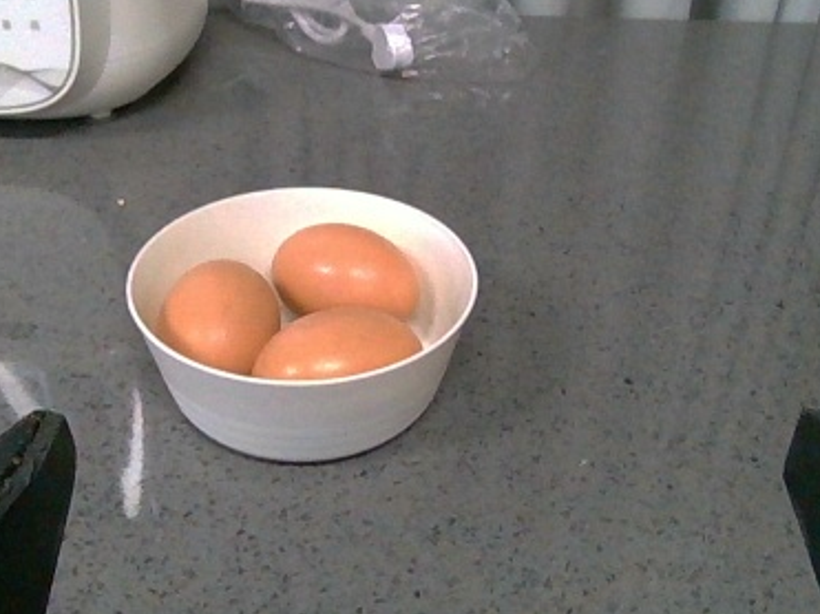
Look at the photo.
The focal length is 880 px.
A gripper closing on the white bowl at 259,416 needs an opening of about 10.9 centimetres.
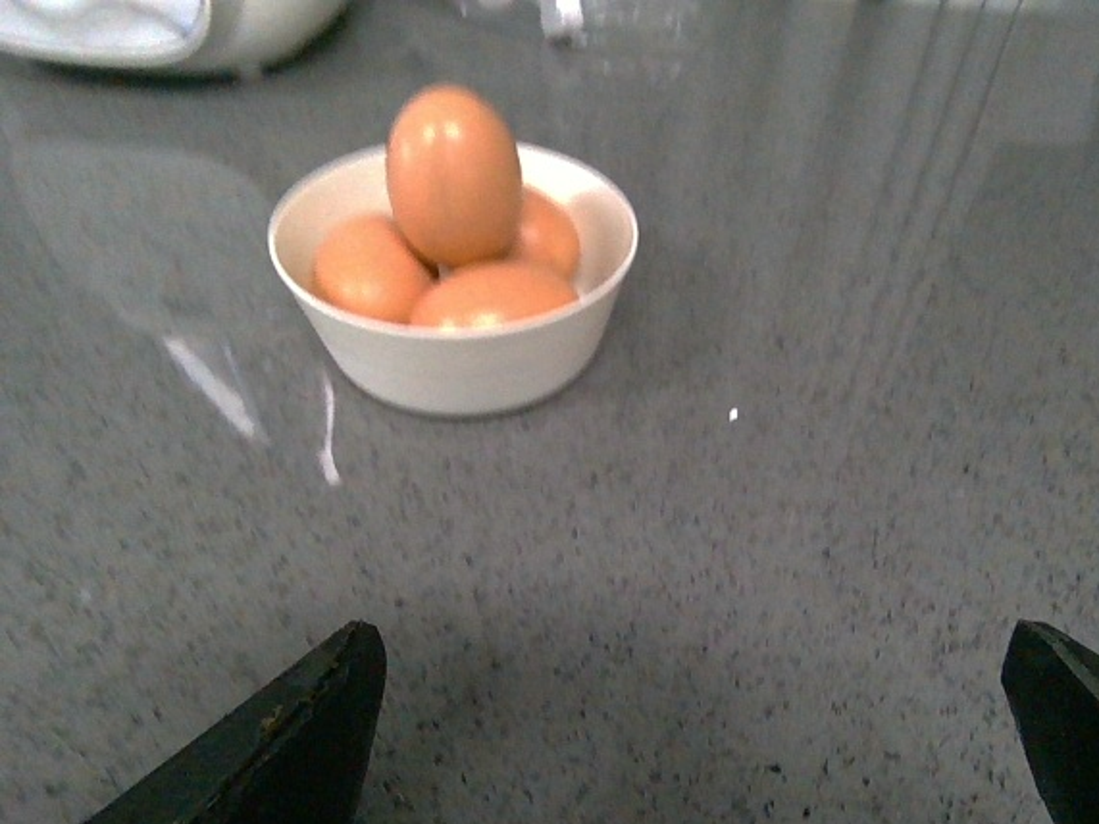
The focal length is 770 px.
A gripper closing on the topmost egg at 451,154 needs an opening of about 4.1 centimetres.
